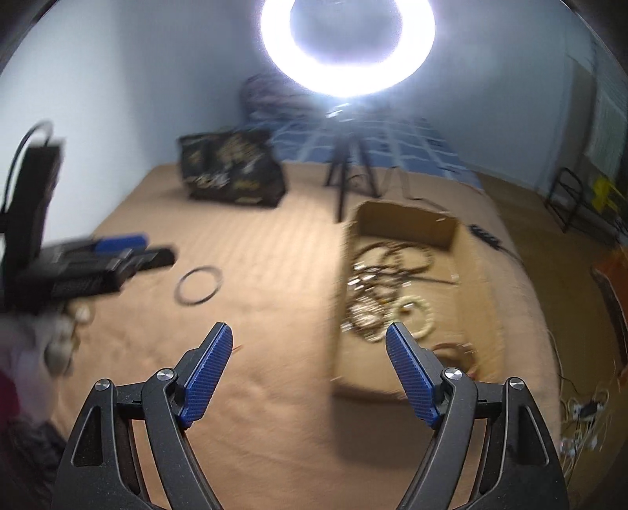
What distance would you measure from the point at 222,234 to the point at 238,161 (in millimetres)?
142

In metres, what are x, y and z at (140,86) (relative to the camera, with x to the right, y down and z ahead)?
(-0.505, -0.521, 0.443)

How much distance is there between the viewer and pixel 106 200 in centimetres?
47.3

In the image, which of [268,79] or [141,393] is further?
[268,79]

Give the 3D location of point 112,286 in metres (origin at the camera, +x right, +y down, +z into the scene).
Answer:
(-0.116, 0.015, 0.107)

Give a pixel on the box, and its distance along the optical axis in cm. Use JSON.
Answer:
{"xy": [408, 224], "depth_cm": 34.3}

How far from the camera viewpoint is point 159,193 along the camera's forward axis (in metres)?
0.525

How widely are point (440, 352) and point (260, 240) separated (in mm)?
302

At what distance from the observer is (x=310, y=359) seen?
0.243m

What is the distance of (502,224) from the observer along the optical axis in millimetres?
419

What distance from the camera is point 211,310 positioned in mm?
288

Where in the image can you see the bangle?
(198, 285)

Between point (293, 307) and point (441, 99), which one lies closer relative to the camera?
point (293, 307)

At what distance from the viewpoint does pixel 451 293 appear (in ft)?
0.941

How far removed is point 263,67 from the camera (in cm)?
92.4

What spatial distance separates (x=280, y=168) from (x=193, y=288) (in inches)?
10.37

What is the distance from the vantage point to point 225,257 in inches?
14.05

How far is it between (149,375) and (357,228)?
35.3 centimetres
